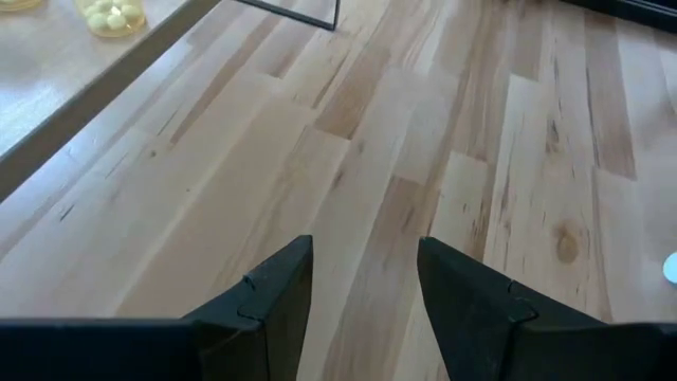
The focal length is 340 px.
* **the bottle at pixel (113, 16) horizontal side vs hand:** left
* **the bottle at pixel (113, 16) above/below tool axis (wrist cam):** up by 3 inches
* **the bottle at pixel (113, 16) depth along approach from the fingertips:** 2 inches
